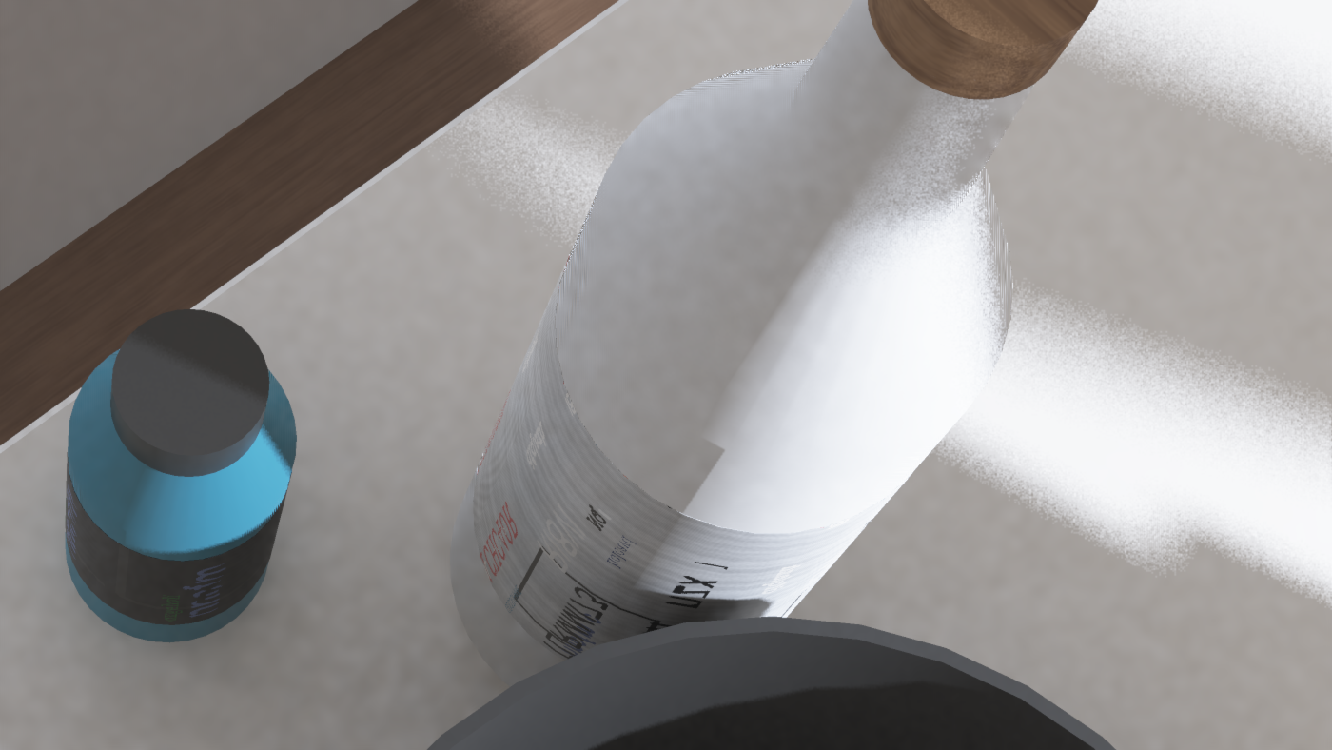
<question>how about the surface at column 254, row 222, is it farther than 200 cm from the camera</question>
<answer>No.</answer>
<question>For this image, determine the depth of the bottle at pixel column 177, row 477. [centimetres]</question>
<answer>57.1</answer>
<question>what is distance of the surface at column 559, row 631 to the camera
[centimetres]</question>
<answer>61.5</answer>
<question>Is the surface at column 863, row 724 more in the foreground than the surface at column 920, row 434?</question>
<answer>No.</answer>
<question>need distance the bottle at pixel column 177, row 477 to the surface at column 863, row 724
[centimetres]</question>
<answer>15.1</answer>
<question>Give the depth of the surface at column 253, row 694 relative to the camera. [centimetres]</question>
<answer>65.3</answer>
